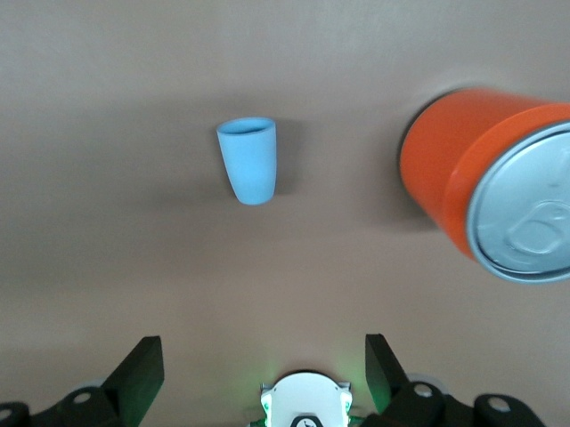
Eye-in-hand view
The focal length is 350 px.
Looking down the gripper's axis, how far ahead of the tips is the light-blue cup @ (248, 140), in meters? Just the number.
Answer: 0.28
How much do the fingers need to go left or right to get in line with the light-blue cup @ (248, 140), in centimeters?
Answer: left 4
